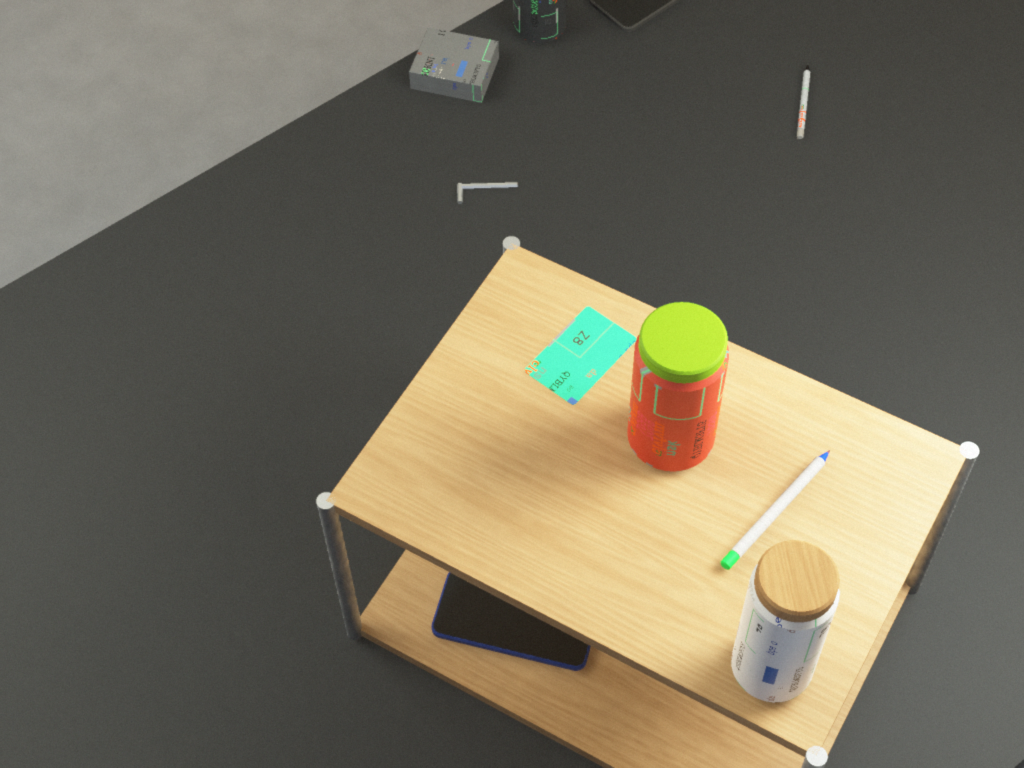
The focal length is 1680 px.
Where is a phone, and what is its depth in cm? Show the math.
Position in the image: (502, 627)
Opposite edges: (438, 602), (575, 670)
Span in the image = √((575 - 438)² + (670 - 602)²) = 153 px
Actual span ≈ 14.1 cm
Depth = focal length × actual span / span in the image = 1680 × 14.1 / 153 = 154.8 cm
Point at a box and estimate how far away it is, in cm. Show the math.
Position in the image: (454, 65)
Opposite edges: (416, 57), (492, 72)
Span in the image = √((492 - 416)² + (72 - 57)²) = 77 px
Actual span ≈ 8.9 cm
Depth = focal length × actual span / span in the image = 1680 × 8.9 / 77 = 194.2 cm
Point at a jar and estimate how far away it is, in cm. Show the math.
Position in the image: (677, 386)
Opposite edges: (632, 382), (722, 390)
Span in the image = √((722 - 632)² + (390 - 382)²) = 90 px
Actual span ≈ 6.7 cm
Depth = focal length × actual span / span in the image = 1680 × 6.7 / 90 = 125.1 cm
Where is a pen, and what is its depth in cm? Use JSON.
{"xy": [803, 103], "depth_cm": 186.9}
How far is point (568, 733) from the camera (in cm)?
147.1
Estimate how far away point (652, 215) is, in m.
1.796
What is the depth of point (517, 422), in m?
1.366
